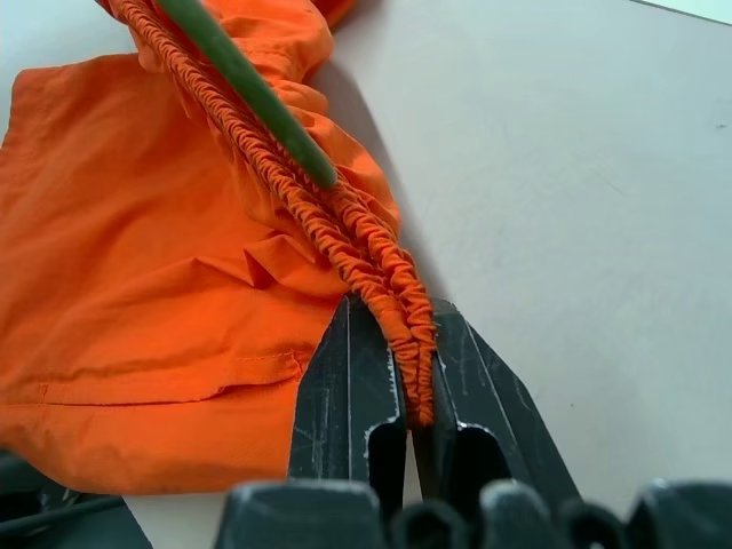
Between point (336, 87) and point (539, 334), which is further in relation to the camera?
point (336, 87)

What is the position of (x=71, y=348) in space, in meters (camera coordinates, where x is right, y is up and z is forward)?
(-0.111, -0.030, 0.174)

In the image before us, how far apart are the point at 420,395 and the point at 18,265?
8.63 inches

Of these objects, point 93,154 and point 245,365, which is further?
point 93,154

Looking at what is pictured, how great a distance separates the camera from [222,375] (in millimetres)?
152

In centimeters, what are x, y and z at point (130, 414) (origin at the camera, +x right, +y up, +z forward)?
(-7.8, -4.9, 15.4)

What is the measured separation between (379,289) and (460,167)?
0.159 m

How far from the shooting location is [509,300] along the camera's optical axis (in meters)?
0.176

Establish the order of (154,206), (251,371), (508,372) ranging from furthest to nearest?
(154,206), (251,371), (508,372)

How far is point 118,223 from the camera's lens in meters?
0.215

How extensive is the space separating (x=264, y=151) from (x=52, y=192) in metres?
0.206

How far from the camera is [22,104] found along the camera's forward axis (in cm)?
27.4

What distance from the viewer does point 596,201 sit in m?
0.192

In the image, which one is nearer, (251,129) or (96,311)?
(251,129)

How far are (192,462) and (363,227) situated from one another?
10.7cm

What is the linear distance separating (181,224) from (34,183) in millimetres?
101

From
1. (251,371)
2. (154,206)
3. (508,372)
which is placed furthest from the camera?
(154,206)

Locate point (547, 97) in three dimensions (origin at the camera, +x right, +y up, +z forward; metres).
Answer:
(0.095, 0.087, 0.227)

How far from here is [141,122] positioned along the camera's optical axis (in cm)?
24.9

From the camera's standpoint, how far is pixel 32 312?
196 mm

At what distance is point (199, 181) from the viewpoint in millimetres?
226

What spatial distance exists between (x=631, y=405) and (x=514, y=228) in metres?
0.080

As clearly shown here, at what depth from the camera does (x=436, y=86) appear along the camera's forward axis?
0.809 ft
